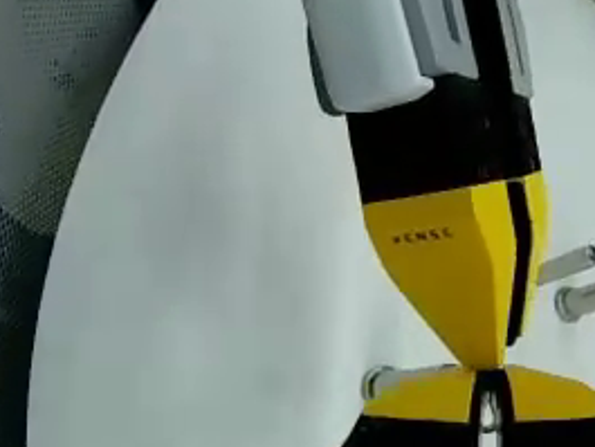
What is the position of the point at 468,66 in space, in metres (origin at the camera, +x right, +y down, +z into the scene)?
(0.033, -0.032, 0.087)

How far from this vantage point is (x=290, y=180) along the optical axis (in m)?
0.26

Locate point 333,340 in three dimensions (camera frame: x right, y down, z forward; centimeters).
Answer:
(1.6, 5.9, 23.8)

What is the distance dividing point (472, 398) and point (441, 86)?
0.06m

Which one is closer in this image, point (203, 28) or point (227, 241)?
point (227, 241)

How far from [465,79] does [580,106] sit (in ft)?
1.19

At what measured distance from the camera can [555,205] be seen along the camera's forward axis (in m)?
0.31

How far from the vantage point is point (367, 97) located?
8.2 cm

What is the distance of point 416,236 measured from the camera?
0.09m

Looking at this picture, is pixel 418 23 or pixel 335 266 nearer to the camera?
pixel 418 23

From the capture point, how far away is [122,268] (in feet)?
0.72

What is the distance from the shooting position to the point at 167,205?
0.23 meters

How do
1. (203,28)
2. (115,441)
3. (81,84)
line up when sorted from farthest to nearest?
(203,28) > (81,84) > (115,441)

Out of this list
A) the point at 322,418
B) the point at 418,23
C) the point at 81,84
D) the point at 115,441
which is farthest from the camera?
the point at 81,84

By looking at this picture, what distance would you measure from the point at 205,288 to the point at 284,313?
40 millimetres

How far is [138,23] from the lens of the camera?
0.27 m

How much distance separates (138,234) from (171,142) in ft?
0.17

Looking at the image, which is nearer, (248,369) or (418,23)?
(418,23)

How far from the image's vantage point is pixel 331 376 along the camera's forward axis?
9.10 inches

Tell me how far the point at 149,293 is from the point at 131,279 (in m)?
0.01

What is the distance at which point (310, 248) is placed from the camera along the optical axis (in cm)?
25.0

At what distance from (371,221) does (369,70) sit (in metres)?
0.03

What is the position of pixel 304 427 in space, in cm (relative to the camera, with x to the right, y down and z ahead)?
(-0.3, 9.8, 21.9)
